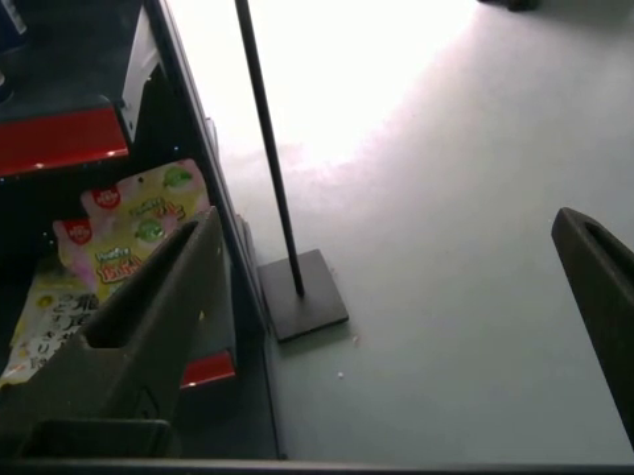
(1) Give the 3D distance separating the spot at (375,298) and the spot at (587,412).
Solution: ~0.67 meters
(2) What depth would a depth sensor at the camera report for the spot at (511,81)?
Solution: ~2.26 meters
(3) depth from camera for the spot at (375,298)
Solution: ~1.39 meters
